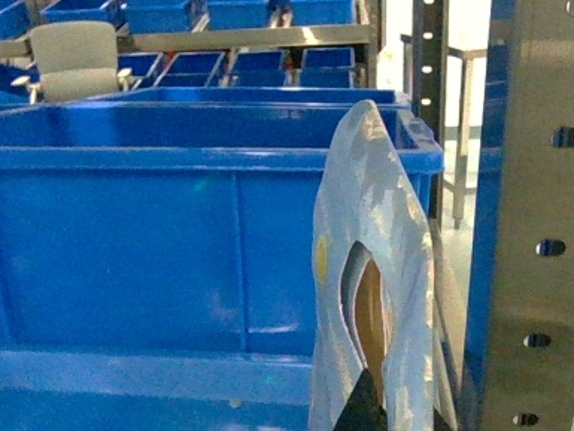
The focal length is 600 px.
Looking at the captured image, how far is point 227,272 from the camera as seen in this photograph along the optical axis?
43.7 centimetres

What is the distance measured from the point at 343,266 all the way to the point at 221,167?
11.32 inches

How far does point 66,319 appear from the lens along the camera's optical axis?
1.544ft

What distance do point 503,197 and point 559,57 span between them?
0.190ft

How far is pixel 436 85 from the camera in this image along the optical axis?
2.831ft

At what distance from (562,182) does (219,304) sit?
278 millimetres

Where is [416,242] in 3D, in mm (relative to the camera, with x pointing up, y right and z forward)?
(-4, 20, 88)

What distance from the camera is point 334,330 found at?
0.450 feet

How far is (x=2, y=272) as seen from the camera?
0.465 metres

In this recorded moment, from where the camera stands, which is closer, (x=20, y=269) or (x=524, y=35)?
(x=524, y=35)

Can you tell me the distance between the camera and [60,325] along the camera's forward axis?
1.554 feet

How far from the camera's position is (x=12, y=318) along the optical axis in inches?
18.77

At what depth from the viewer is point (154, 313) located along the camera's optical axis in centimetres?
45.8

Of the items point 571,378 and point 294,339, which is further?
point 294,339

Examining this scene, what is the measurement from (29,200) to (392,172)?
1.287 ft

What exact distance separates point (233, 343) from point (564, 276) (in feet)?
0.881

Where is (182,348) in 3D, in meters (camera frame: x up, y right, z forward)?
(-0.103, -0.080, 0.463)

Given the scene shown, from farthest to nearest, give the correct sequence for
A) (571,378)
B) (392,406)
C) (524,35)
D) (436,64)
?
(436,64), (571,378), (524,35), (392,406)

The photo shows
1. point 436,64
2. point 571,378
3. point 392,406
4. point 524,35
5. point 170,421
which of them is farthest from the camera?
point 436,64

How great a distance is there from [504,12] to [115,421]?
0.363 meters

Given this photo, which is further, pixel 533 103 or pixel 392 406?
pixel 533 103

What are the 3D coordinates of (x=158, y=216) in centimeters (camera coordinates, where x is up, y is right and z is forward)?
(-0.1, -9.0, 43.3)

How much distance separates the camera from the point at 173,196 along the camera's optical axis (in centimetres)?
42.6
